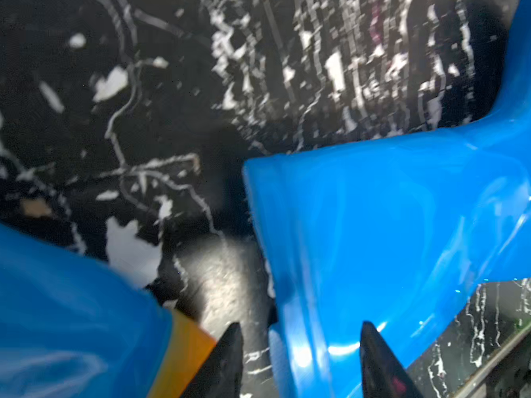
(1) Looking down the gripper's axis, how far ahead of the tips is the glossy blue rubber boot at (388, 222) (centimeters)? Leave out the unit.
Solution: 5.4
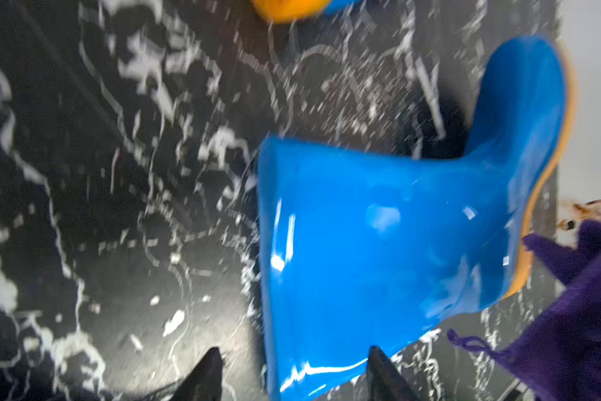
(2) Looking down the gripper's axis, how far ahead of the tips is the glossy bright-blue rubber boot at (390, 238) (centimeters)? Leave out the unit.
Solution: 10.2
